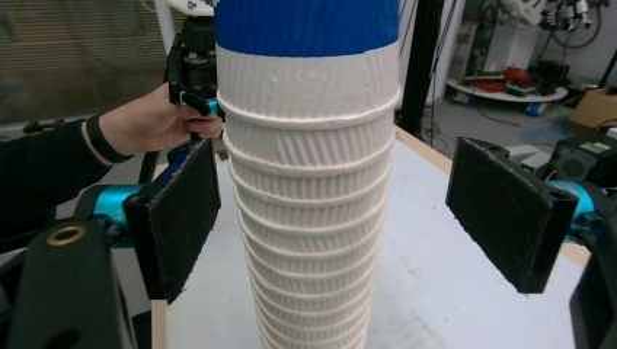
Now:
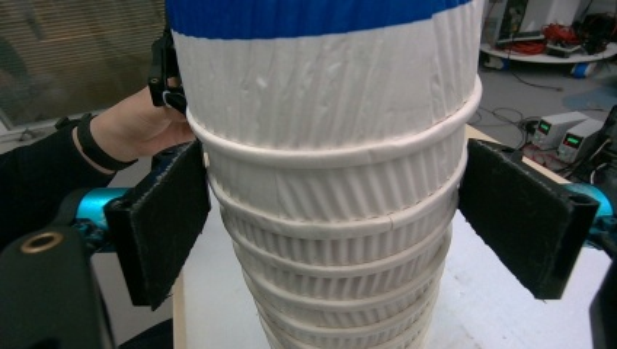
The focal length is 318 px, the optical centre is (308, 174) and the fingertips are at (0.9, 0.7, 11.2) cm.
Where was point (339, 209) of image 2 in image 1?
[312, 158]
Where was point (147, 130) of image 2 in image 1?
[154, 126]
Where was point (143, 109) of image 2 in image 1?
[153, 108]
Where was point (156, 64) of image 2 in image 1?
[173, 71]
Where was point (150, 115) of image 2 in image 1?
[159, 113]
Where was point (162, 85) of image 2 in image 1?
[179, 86]
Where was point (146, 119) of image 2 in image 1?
[154, 117]
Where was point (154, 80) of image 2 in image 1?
[174, 82]
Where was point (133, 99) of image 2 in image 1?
[144, 99]
